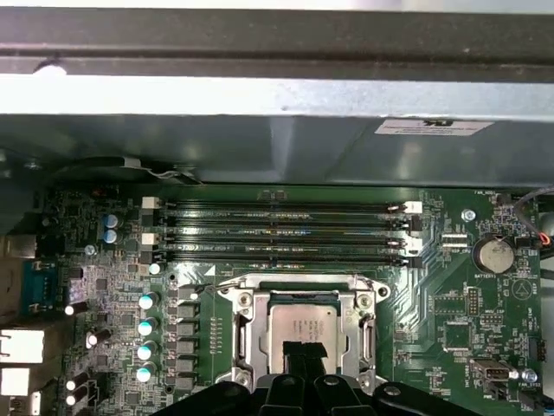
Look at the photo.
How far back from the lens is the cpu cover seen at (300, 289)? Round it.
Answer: Around 20 centimetres
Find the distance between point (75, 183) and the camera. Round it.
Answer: Around 21 centimetres
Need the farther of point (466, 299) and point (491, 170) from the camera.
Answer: Point (466, 299)
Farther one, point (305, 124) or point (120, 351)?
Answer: Point (120, 351)
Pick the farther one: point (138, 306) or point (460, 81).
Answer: Point (138, 306)
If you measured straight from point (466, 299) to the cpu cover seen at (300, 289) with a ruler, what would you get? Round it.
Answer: Around 10 centimetres
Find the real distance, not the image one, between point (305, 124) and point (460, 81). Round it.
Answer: Around 4 centimetres
